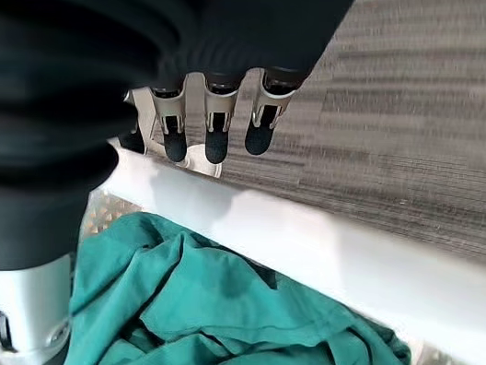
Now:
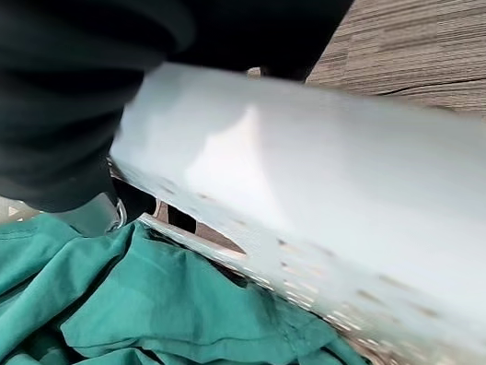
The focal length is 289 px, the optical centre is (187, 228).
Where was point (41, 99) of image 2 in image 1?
on the gripper
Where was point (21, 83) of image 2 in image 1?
on the gripper
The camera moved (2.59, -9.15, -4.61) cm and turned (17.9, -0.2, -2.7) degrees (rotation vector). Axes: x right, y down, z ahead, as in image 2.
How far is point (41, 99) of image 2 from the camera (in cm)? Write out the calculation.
Match in image 1: it moves with the camera, so can't triangulate
Depth ≈ 4.6 cm
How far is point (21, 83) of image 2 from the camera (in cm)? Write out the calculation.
Match in image 1: it moves with the camera, so can't triangulate
Depth ≈ 4.3 cm
